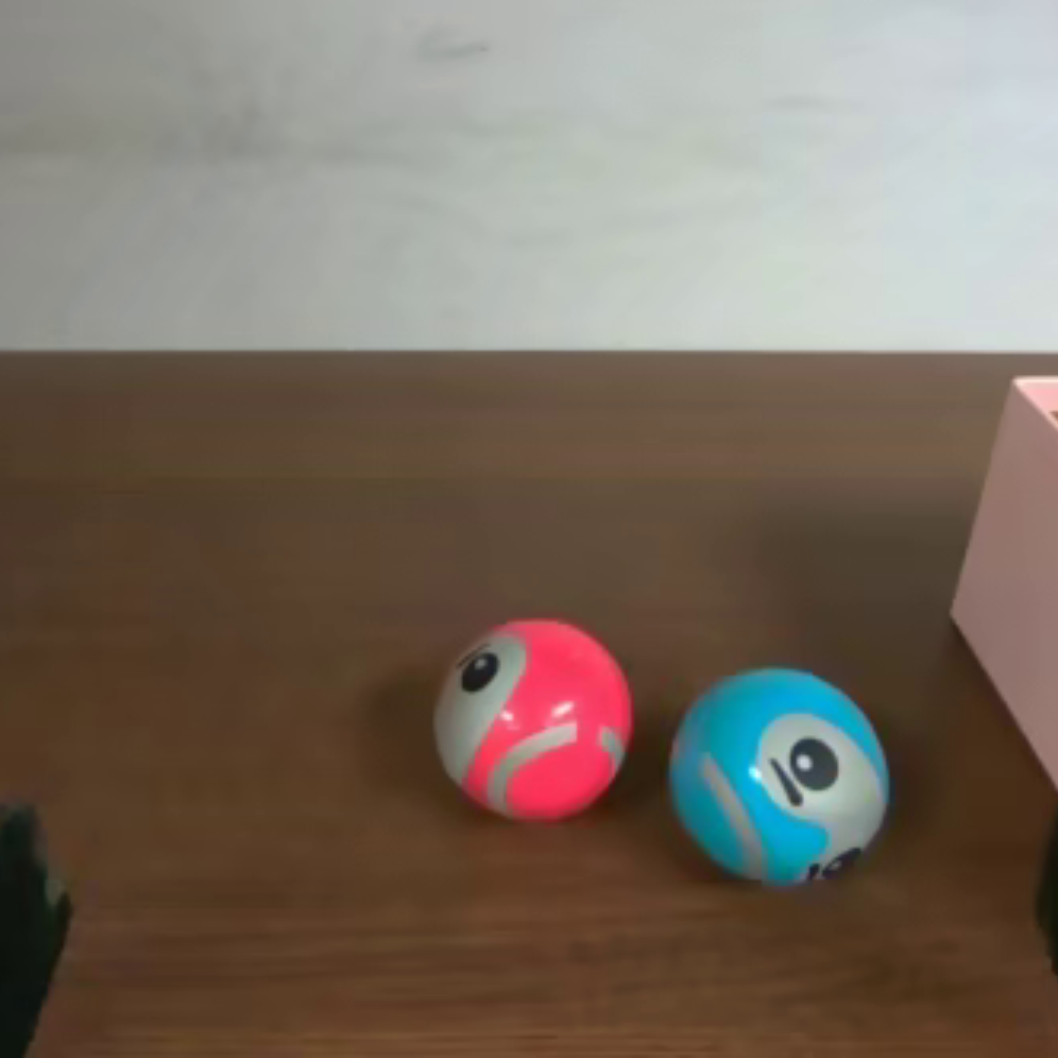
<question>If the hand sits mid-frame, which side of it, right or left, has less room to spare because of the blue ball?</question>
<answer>right</answer>
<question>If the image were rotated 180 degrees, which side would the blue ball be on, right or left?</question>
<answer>left</answer>
